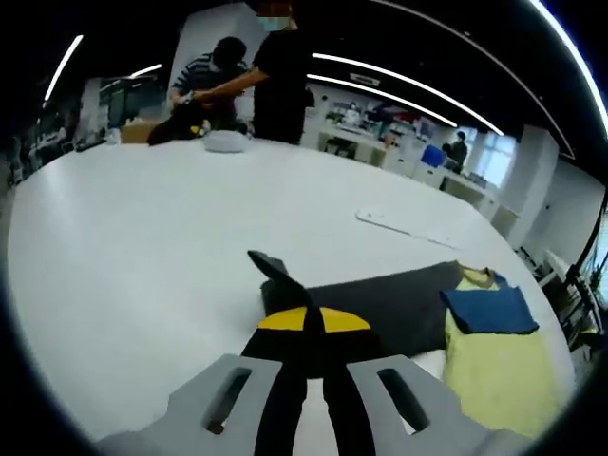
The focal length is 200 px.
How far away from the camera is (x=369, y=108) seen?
14.651ft

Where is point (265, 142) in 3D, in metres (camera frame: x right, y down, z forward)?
(-0.230, -0.394, 0.911)

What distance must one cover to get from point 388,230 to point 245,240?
0.934 feet

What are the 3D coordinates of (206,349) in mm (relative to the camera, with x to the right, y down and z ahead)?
(-99, 117, 142)

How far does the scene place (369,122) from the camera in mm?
4594

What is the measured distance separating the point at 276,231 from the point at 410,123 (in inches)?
217.17

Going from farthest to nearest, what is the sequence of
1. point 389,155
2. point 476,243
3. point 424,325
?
point 389,155 → point 476,243 → point 424,325

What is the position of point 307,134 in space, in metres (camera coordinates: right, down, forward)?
(-0.062, -1.026, 2.158)

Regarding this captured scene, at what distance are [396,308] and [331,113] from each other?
5.32 metres

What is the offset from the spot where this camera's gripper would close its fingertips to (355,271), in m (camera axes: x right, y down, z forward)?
(0.064, 0.017, 0.153)

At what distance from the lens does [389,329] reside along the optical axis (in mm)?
195

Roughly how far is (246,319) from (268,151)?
71.5 centimetres

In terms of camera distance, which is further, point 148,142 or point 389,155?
point 389,155

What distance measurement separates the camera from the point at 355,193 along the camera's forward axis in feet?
1.80

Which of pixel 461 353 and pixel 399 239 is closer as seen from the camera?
pixel 461 353

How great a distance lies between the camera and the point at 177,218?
286 millimetres

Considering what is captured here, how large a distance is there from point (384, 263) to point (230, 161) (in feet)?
1.75

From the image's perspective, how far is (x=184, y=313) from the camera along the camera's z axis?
0.538 ft

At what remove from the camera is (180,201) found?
1.079 feet

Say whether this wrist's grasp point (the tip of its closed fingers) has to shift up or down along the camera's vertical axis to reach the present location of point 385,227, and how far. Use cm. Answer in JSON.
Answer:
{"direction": "up", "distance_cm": 4.2}

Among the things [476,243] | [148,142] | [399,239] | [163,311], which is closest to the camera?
[163,311]

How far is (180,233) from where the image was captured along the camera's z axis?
25.9 cm

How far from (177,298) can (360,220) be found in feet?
1.17

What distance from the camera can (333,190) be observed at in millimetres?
529

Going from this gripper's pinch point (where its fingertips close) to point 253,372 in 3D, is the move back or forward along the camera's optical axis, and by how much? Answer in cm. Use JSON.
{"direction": "back", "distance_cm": 7.2}

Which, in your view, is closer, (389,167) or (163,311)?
(163,311)

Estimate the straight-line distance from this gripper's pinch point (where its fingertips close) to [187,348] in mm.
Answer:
133
